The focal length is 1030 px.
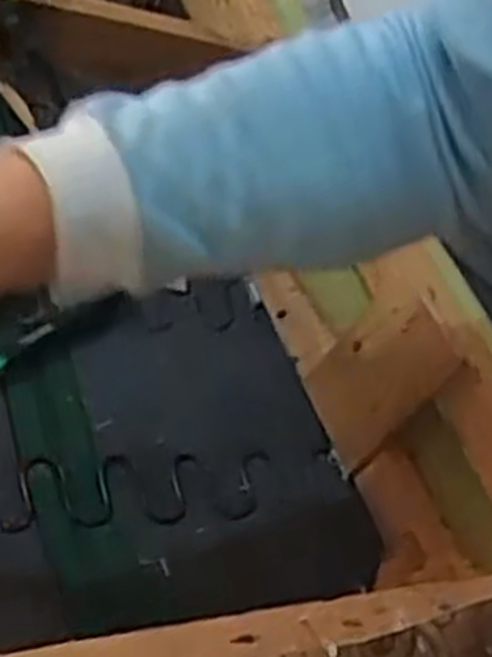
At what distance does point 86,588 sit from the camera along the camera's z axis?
0.544 metres

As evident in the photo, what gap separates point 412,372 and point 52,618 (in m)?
0.246

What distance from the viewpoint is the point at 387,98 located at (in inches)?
16.02

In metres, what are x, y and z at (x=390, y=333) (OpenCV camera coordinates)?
(0.088, 0.002, 0.633)

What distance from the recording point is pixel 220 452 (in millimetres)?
657

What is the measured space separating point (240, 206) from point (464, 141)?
0.095m

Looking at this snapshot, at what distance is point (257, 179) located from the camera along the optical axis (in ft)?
1.290

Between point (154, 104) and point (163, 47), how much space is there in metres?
0.309

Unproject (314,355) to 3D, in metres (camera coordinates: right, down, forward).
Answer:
(0.045, 0.017, 0.693)

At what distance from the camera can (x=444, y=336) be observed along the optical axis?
0.607 metres

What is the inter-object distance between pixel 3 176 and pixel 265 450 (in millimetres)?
346

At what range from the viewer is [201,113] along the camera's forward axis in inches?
15.39

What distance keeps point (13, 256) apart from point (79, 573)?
247 mm

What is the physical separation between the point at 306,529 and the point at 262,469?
0.163ft

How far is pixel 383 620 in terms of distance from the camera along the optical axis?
0.452 metres

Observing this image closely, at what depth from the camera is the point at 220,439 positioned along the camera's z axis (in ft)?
2.174

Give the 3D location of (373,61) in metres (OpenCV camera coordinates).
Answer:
(0.052, -0.108, 0.411)

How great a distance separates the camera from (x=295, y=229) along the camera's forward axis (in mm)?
409
